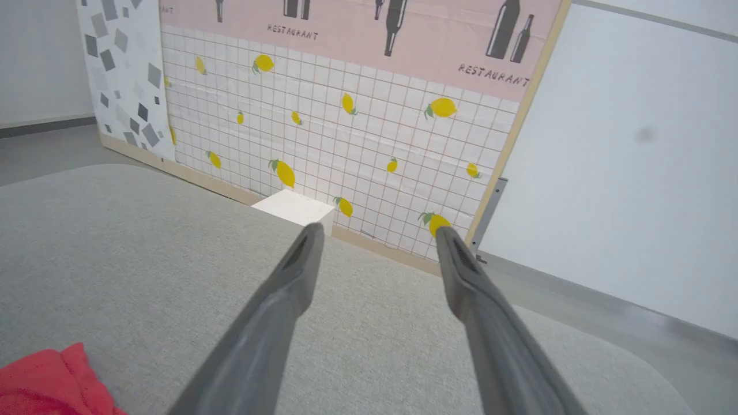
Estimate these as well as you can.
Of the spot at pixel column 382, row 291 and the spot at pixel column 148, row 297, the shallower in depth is the spot at pixel column 148, row 297.
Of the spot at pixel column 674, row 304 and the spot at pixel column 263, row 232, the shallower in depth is the spot at pixel column 263, row 232.
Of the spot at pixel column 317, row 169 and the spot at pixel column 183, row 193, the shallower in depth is the spot at pixel column 183, row 193.
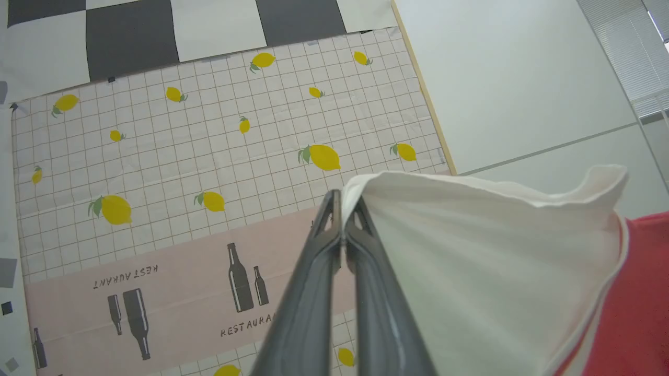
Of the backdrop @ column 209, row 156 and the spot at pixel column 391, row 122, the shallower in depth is the backdrop @ column 209, row 156.
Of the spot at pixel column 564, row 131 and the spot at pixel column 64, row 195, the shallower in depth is the spot at pixel column 64, row 195.
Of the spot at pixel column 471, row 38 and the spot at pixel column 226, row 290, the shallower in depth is the spot at pixel column 226, row 290.
